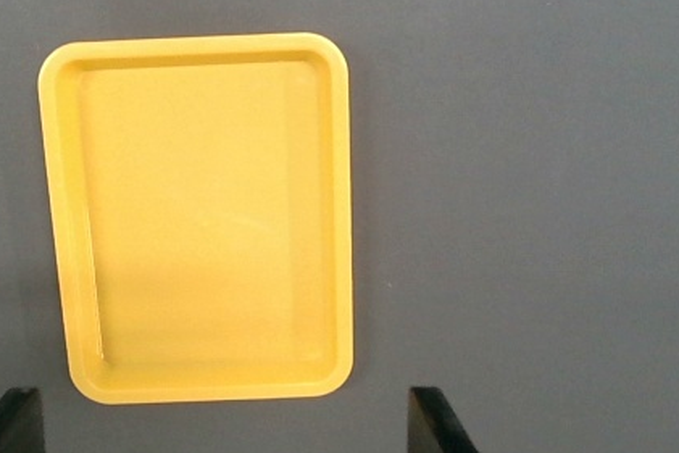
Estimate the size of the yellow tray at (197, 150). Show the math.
Physical size: about 33.4 cm
Edges: (191, 37), (205, 398)
Size in the image = sqrt((205 - 191)^2 + (398 - 37)^2) = 361 px
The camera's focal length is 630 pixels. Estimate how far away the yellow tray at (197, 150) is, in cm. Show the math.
Distance = focal length * physical size / size in the image = 630 * 33.4 / 361 = 58.3 cm
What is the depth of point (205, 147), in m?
0.571
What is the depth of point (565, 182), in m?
0.575
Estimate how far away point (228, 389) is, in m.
0.593
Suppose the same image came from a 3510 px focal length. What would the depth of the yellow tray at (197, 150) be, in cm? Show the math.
Distance = focal length * physical size / size in the image = 3510 * 33.4 / 361 = 324.7 cm
